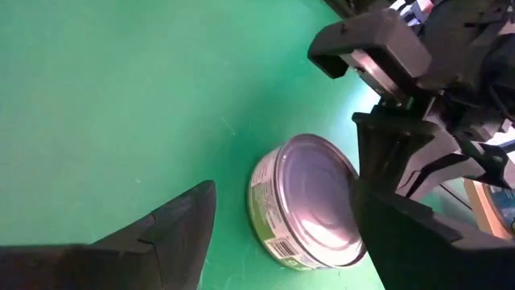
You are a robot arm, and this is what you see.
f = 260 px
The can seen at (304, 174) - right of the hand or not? Yes
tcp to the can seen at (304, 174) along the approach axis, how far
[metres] 0.042
